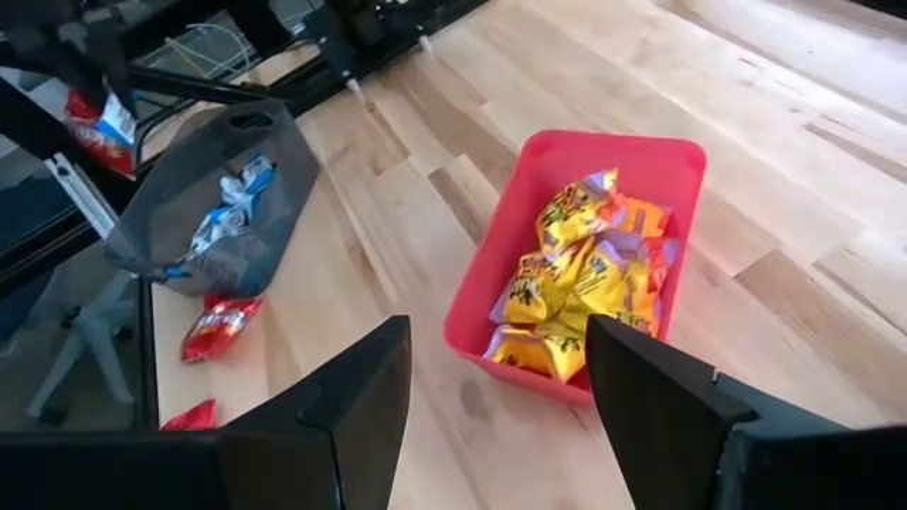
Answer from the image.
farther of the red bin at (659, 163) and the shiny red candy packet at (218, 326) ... the shiny red candy packet
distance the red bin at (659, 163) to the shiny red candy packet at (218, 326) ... 39.2 cm
